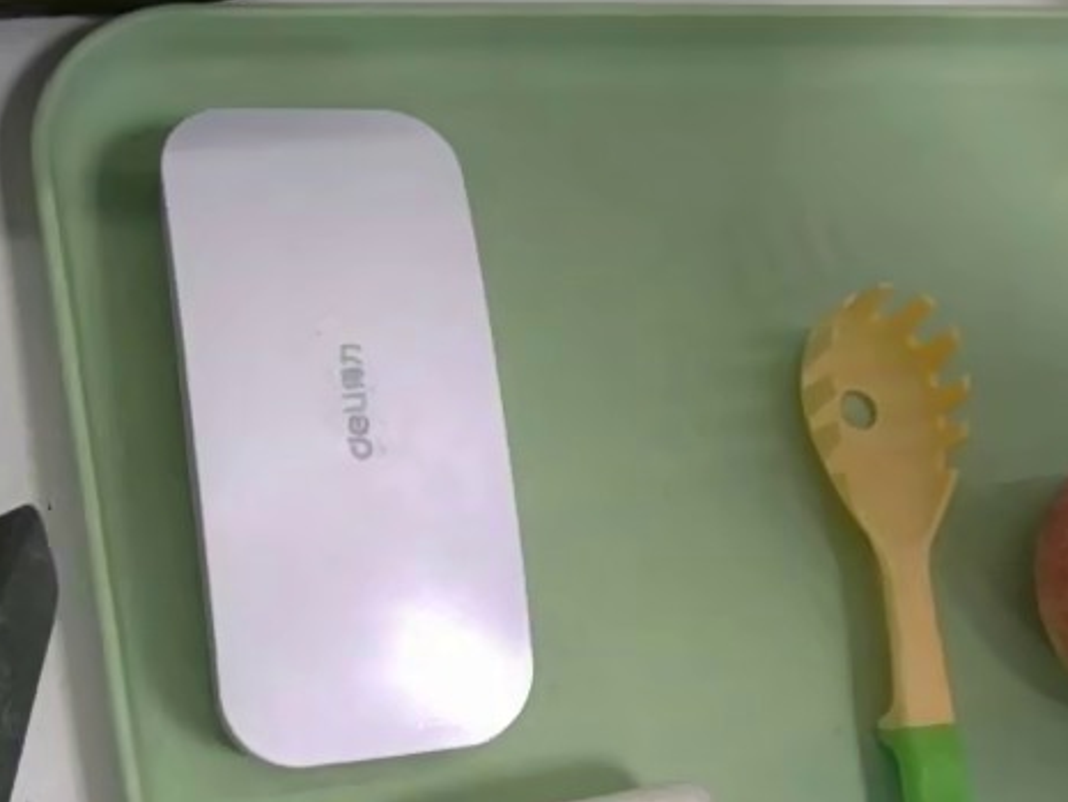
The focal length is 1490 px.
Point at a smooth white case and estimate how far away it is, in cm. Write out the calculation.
Location: (331, 295)
Endpoints: (314, 111), (383, 758)
Apparent size = sqrt((383 - 314)^2 + (758 - 111)^2) = 651 px
Real size ≈ 13.0 cm
Distance from the camera = focal length * real size / apparent size = 1490 * 13.0 / 651 = 29.8 cm
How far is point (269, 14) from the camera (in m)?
0.321
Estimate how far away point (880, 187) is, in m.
0.368
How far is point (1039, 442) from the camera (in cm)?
36.5
